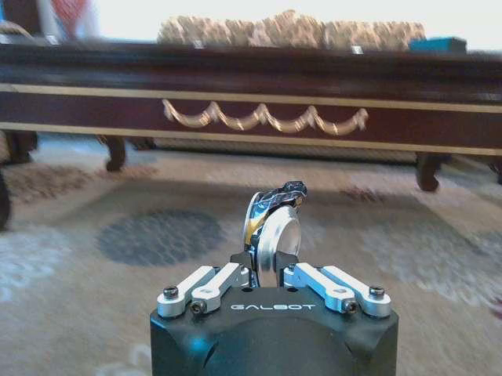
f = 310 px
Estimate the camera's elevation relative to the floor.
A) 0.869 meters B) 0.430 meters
B
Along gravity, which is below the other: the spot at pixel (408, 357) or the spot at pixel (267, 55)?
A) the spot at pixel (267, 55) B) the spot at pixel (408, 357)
B
